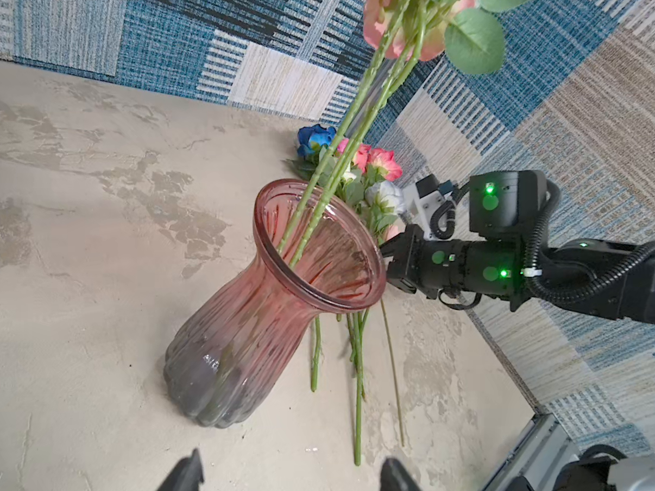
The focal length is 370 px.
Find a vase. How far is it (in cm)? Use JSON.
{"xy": [233, 346], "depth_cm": 27.7}
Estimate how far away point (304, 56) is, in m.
0.73
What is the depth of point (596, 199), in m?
0.60
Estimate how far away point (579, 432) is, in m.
0.65
